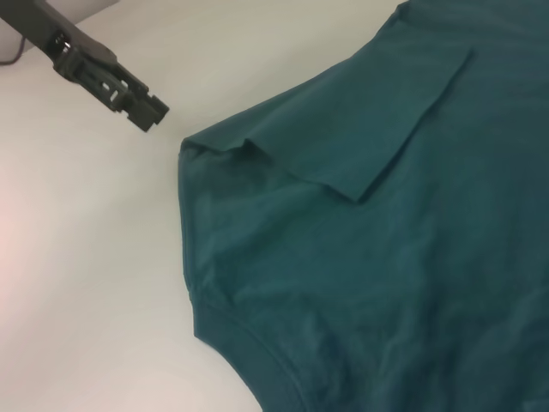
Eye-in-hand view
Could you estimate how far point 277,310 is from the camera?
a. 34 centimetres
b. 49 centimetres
a

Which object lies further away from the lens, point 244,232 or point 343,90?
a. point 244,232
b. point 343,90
b

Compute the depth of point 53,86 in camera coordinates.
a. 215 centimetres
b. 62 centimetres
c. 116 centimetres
b

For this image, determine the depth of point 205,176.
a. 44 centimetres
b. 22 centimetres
a

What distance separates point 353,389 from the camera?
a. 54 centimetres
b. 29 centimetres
b

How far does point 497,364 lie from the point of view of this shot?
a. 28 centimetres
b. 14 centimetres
a

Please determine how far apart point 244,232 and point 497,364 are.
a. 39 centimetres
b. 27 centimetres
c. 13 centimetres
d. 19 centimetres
d

